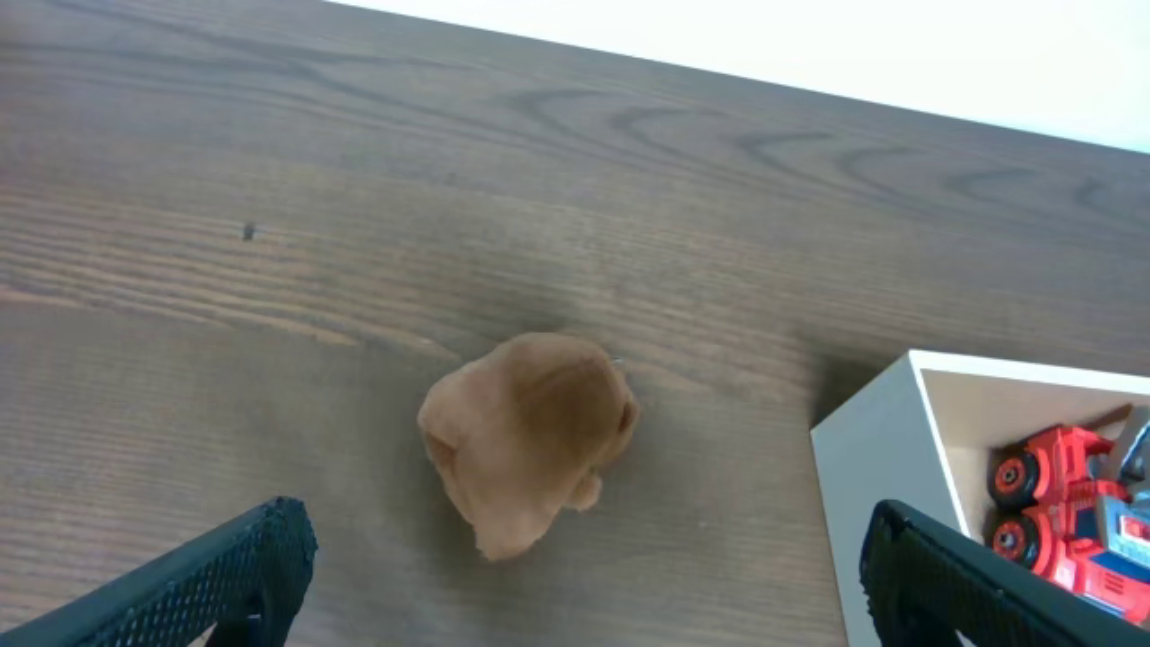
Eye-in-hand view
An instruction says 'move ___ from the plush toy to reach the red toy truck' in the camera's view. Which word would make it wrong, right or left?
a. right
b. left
b.
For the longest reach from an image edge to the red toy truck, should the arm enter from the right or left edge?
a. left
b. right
a.
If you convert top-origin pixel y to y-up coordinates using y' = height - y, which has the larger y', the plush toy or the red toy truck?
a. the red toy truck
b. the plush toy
b.
